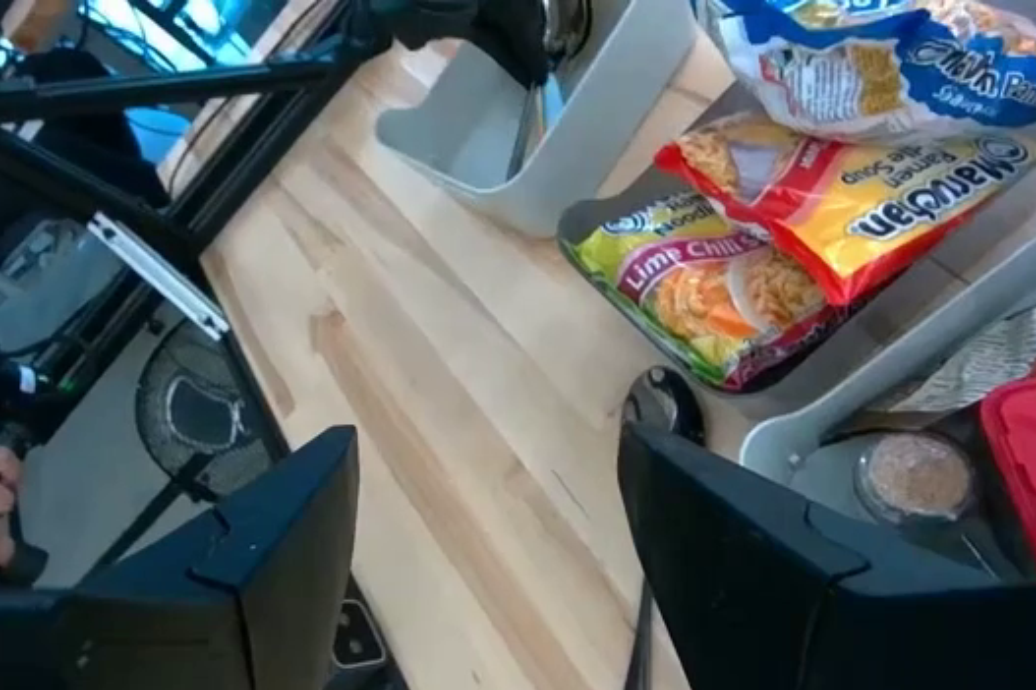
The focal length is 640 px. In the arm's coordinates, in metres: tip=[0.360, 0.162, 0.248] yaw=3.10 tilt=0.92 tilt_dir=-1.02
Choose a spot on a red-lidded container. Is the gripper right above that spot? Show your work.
Red-lidded container: pixel (1027, 405)
Where the gripper would land: (781, 541)
Offset right in the image ~ 0.092 m
Offset up in the image ~ 0.035 m
Image right, in the arm's axes = (cos(yaw), sin(yaw)) = (cos(3.10), sin(3.10)) = (-0.999, 0.042)
Image up, in the arm's axes = (-sin(yaw), cos(yaw)) = (-0.042, -0.999)
Move = offset right * image right + offset up * image up = 0.092 * (-0.999, 0.042) + 0.035 * (-0.042, -0.999) = (-0.093, -0.031) m
Goal = tip + move = (0.360, 0.162) + (-0.093, -0.031) = (0.267, 0.131) m
Distance to move = sqrt((-0.093)**2 + (-0.031)**2) = 0.098 m
Lined up (within 0.02 m)? 0.098 >= 0.02, so no
